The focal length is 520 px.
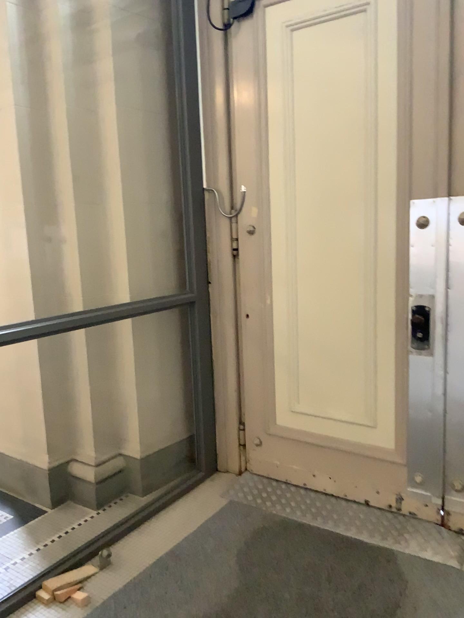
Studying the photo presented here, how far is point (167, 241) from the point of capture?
3156 millimetres

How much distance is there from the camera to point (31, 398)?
3000 millimetres

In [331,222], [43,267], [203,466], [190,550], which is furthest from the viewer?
[203,466]

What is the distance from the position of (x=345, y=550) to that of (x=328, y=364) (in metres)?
0.91

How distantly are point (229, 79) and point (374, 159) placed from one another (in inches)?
38.4

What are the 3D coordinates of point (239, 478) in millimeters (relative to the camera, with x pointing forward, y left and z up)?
(3152, -38, -1043)

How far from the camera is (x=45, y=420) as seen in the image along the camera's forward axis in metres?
2.96

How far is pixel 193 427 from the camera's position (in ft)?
10.6

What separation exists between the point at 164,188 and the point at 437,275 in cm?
164

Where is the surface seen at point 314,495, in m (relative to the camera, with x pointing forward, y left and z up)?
(2.89, -0.45, -1.05)

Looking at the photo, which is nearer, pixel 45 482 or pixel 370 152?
pixel 370 152

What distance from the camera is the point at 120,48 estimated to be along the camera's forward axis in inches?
109

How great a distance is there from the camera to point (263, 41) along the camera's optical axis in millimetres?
2736

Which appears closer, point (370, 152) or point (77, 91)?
point (370, 152)

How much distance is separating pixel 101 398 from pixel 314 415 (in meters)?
1.23

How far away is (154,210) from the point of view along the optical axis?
9.94 feet

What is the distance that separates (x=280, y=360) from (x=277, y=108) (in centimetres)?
137

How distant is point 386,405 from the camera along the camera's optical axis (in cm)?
264

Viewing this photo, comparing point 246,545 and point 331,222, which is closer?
point 246,545

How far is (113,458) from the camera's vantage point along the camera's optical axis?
3.03 meters

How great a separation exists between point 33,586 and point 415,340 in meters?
2.04

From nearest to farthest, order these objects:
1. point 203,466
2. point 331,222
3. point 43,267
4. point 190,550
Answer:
1. point 190,550
2. point 331,222
3. point 43,267
4. point 203,466

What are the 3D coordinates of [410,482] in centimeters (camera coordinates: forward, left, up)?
(261, -90, -89)
